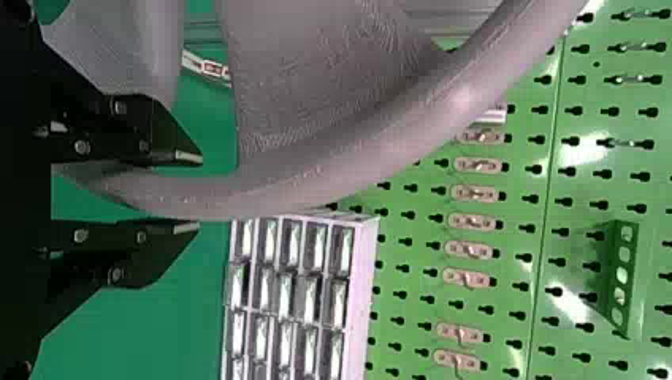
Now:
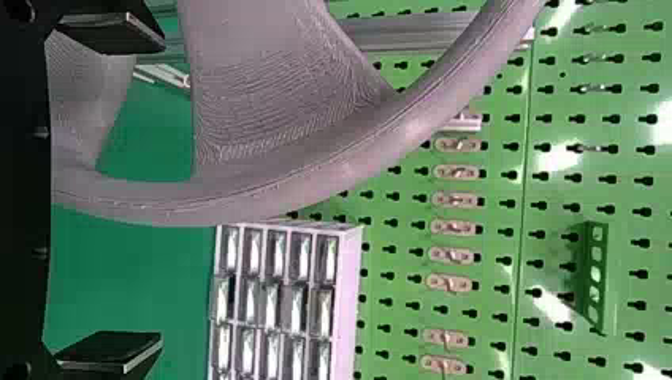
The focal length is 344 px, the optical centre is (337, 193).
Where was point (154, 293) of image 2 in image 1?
[170, 278]
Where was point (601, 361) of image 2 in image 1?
[623, 365]
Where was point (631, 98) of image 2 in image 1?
[669, 91]
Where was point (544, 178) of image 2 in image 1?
[571, 173]
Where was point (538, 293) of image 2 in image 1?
[558, 292]
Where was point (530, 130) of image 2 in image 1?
[557, 123]
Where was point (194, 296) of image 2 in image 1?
[209, 282]
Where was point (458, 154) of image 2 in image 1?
[480, 146]
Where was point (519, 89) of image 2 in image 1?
[548, 79]
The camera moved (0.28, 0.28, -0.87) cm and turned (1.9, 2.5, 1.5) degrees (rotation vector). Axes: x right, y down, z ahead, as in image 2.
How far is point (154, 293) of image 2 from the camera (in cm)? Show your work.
Same point in image 1: (170, 278)
Lens distortion: small
With the camera's turn undone = (170, 278) rotated by (-1.9, -2.5, -1.5) degrees = (152, 297)
Parallax in y = 297 - 293 = 4 px, too small to triangulate
Depth by eye ~ 45.8 cm
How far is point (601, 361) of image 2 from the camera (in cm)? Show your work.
Same point in image 1: (623, 365)
Lens distortion: small
With the camera's turn undone = (623, 365) rotated by (-1.9, -2.5, -1.5) degrees = (607, 366)
Parallax in x = 607 - 601 = 6 px, too small to triangulate
Depth by eye ~ 56.1 cm
